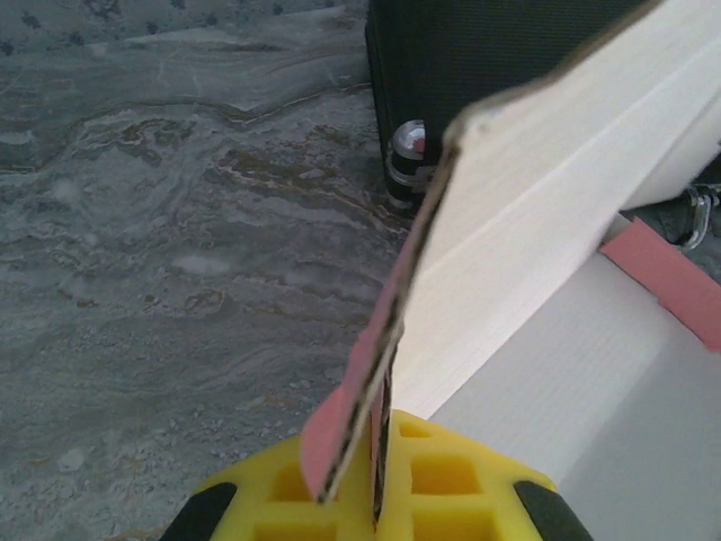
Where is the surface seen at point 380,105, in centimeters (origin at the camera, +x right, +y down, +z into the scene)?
(1.0, -11.5, 30.5)

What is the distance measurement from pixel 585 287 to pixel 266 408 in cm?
19.4

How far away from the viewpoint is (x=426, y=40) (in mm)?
286

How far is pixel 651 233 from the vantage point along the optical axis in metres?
0.248

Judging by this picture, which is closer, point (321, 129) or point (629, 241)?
point (629, 241)

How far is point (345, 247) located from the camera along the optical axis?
0.895ft

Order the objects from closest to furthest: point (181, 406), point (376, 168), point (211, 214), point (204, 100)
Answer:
point (181, 406)
point (211, 214)
point (376, 168)
point (204, 100)

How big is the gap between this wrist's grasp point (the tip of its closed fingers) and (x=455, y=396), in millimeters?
138

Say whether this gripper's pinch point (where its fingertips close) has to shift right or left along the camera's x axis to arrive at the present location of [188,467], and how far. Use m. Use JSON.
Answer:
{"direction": "left", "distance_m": 0.083}

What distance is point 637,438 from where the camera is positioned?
0.218 metres

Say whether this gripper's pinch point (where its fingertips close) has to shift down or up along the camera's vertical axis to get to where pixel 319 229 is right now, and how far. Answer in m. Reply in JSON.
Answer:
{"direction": "up", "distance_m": 0.061}

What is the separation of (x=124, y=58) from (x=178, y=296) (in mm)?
242

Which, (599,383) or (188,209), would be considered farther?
(188,209)

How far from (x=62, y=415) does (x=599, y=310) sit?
0.288 m

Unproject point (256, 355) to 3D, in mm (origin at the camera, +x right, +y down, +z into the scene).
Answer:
(-58, 44, 232)

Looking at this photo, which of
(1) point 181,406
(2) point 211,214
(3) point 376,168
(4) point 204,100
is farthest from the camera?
(4) point 204,100

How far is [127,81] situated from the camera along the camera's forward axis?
1.133ft

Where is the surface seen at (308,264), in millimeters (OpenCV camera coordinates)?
(-35, -4, 265)

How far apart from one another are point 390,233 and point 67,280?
190 mm

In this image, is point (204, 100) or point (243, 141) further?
point (204, 100)

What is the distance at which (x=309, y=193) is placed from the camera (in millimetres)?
295

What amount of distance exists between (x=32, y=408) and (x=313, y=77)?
0.975 ft

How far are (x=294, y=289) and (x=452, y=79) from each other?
0.157 m

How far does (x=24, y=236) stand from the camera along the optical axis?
10.33 inches

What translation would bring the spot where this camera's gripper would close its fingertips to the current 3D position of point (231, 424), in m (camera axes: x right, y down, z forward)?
(-0.066, 0.039, 0.120)

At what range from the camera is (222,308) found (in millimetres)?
245

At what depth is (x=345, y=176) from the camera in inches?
12.01
